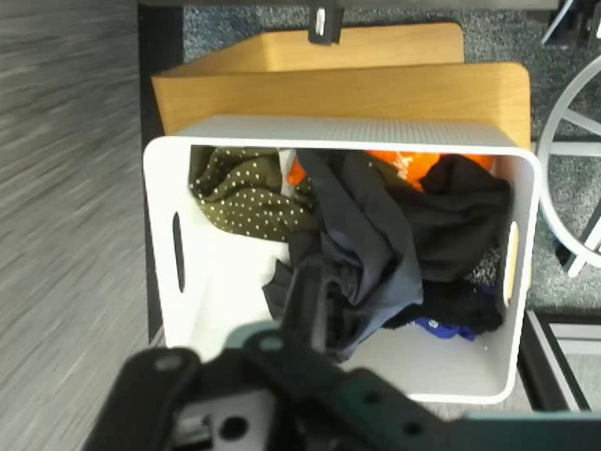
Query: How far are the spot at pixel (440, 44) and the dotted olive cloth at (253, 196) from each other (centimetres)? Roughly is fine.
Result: Approximately 67 cm
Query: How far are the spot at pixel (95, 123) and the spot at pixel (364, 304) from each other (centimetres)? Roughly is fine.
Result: Approximately 61 cm
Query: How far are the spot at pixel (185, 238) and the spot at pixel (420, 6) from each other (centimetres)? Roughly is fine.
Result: Approximately 37 cm
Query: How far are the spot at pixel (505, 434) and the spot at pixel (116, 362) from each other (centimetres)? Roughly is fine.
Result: Approximately 123 cm
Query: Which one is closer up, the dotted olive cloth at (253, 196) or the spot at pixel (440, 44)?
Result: The dotted olive cloth at (253, 196)
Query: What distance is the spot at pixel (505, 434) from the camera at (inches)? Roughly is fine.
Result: Approximately 4 in
